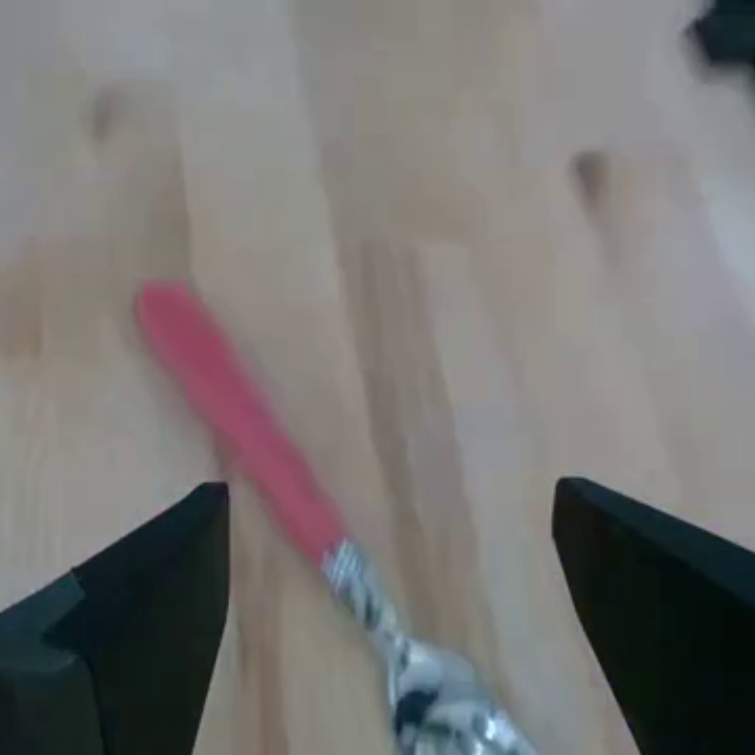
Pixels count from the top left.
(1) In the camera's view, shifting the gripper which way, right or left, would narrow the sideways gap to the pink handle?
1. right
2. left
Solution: 2
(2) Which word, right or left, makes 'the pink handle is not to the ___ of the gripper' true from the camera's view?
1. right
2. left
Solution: 1
